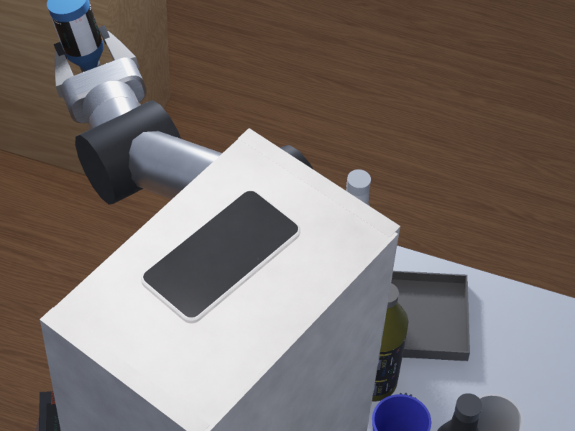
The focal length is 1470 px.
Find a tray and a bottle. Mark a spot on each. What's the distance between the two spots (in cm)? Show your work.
Tray: pixel (435, 314), depth: about 203.4 cm
Bottle: pixel (77, 31), depth: about 209.2 cm
Gap across the image: about 64.2 cm
Depth gap = 209.2 - 203.4 = 5.8 cm
Distance = sqrt(gap across the image^2 + depth gap^2) = sqrt(64.2^2 + 5.8^2) = 64.5 cm
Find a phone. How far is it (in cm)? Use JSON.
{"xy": [220, 256], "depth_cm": 138.0}
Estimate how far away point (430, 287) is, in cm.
206.1
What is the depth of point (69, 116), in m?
3.187
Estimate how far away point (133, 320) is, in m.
1.345
